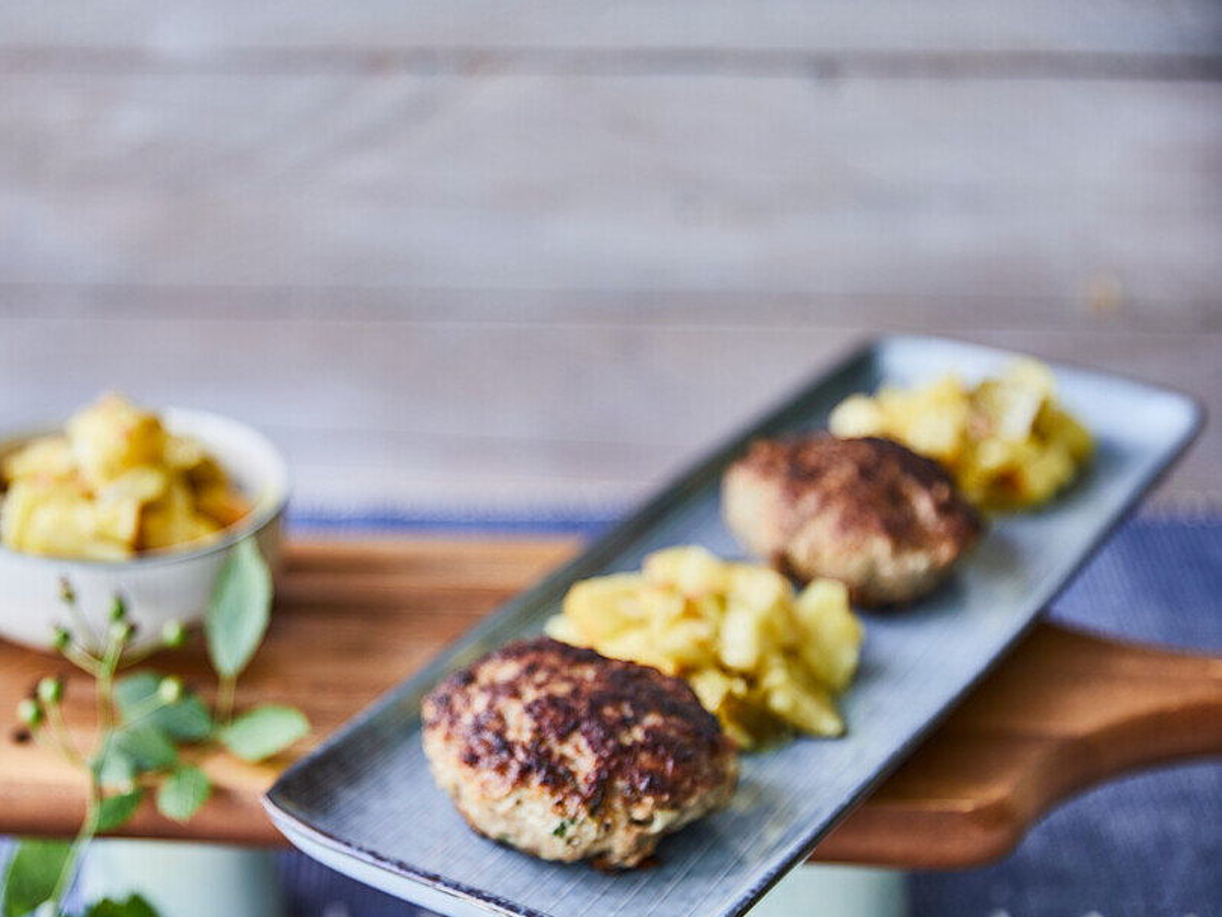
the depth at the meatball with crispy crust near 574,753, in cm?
Around 66 centimetres.
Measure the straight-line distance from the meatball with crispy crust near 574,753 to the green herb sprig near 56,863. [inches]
7 inches or so.
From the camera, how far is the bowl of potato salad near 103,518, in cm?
74 centimetres, roughly.
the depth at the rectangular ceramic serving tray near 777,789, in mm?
Its depth is about 688 millimetres.
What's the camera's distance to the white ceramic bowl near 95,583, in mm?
That's 735 millimetres.
